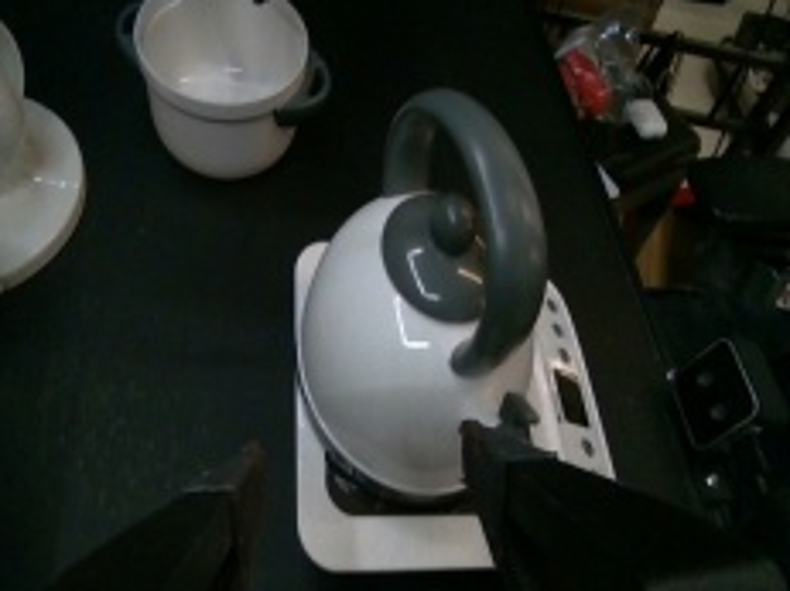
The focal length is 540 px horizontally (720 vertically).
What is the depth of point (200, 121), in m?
0.351
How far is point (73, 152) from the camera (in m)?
0.360
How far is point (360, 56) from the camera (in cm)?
46.7
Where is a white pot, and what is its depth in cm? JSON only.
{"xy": [230, 80], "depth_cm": 40.8}
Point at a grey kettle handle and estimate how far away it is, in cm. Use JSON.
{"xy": [514, 285], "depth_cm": 19.3}
